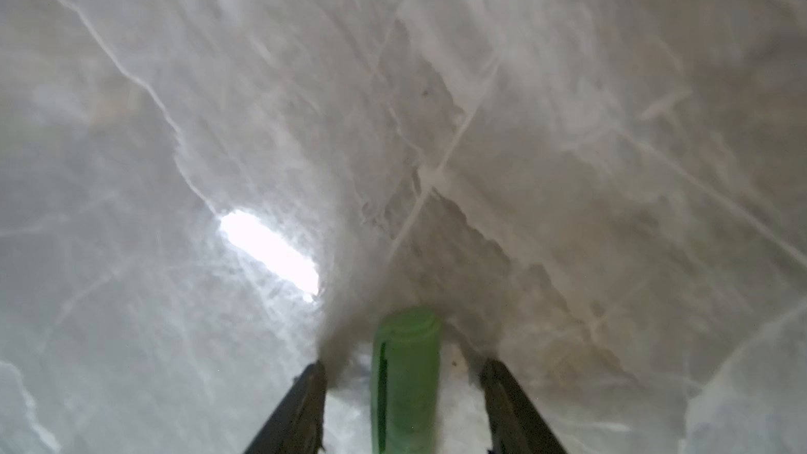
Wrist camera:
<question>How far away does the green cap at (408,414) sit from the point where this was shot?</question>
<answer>9.0 cm</answer>
